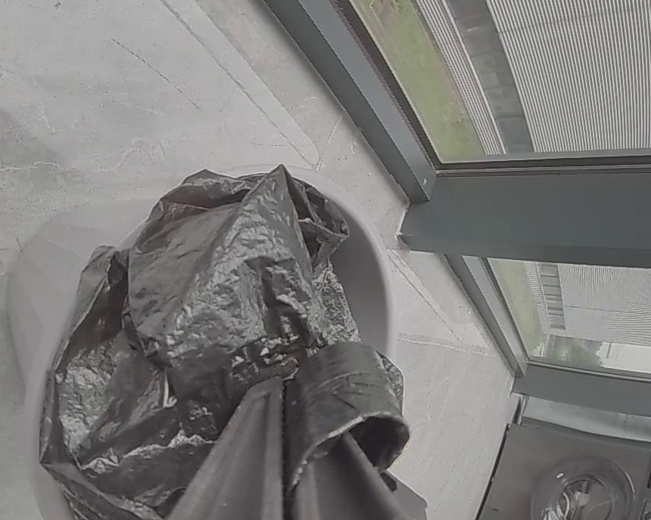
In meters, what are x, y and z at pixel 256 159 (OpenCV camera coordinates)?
(-0.084, -0.122, 0.465)

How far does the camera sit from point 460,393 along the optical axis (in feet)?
3.94

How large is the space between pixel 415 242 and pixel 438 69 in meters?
0.33

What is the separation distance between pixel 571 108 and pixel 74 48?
657mm

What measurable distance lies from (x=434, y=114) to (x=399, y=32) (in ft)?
0.58

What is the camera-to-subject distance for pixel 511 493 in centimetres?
176.5

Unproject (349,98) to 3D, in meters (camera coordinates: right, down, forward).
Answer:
(0.040, -0.241, 0.560)

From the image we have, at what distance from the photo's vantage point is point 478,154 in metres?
0.70

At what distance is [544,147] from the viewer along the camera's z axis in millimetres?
617

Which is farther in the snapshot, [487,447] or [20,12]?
[487,447]

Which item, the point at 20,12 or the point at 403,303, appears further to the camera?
the point at 403,303

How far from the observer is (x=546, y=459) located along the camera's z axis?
5.722 feet

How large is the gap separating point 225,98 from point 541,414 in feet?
7.24

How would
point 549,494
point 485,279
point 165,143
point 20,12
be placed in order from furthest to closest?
point 549,494 > point 485,279 > point 165,143 > point 20,12

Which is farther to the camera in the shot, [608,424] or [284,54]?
[608,424]

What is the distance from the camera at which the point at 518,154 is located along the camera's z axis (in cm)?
66.0

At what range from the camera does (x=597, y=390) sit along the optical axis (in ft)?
5.42

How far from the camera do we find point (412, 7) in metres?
0.46

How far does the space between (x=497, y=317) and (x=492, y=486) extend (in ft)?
3.78

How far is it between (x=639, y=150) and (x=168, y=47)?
71.2 cm

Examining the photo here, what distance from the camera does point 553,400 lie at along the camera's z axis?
1.75 meters

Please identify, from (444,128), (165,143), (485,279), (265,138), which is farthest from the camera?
(485,279)

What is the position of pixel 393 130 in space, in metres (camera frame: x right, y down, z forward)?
(0.114, -0.209, 0.619)
